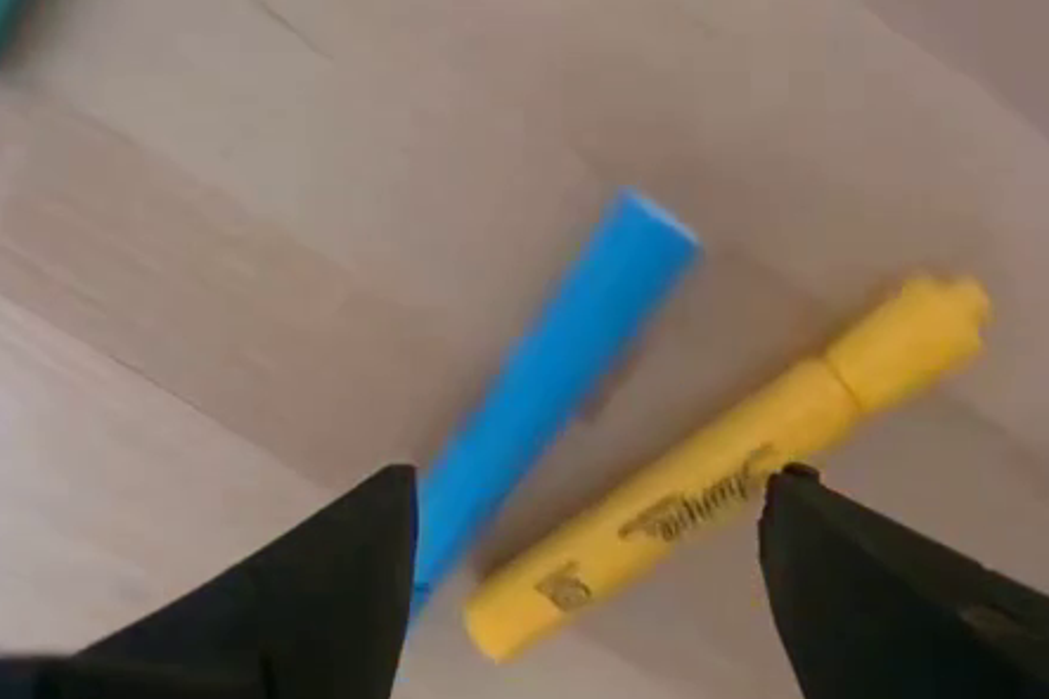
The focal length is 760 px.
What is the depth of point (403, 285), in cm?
15.4
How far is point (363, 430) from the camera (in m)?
0.164
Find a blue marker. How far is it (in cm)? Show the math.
Pixel: (635, 257)
Opposite edges: (495, 381), (562, 429)
Apparent span = sqrt((562 - 495)^2 + (429 - 381)^2) = 82 px
True span: about 1.6 cm
Distance = focal length * true span / apparent span = 760 * 1.6 / 82 = 14.8 cm
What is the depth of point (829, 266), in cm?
14.4
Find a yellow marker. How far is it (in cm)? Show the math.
Pixel: (915, 337)
Opposite edges: (477, 646), (982, 289)
Apparent span = sqrt((982 - 477)^2 + (646 - 289)^2) = 618 px
True span: about 11.8 cm
Distance = focal length * true span / apparent span = 760 * 11.8 / 618 = 14.5 cm
